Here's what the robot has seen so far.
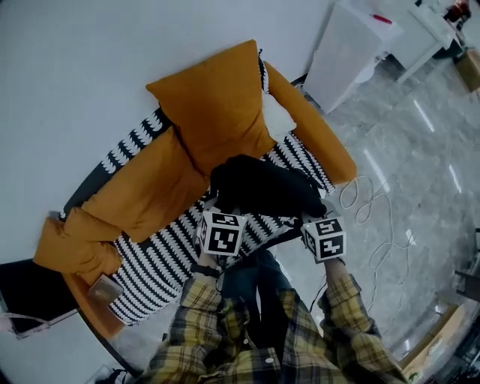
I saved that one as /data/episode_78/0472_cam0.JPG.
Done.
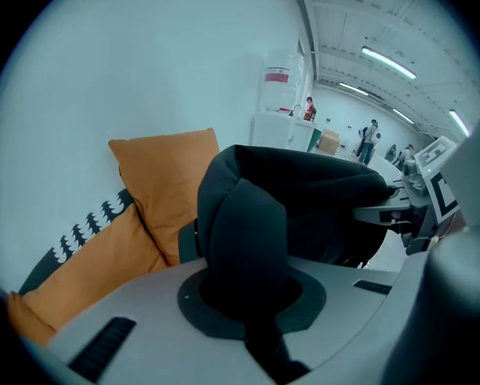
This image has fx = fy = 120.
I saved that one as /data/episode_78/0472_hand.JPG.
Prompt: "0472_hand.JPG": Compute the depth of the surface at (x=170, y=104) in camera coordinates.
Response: About 33.3 centimeters from the camera.

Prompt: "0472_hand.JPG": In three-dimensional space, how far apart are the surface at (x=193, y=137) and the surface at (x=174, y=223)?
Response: I get 30.2 centimeters.

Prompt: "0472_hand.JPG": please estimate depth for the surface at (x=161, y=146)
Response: 29.9 centimeters.

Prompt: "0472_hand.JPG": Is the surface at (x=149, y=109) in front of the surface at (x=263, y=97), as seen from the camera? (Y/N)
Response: Y.

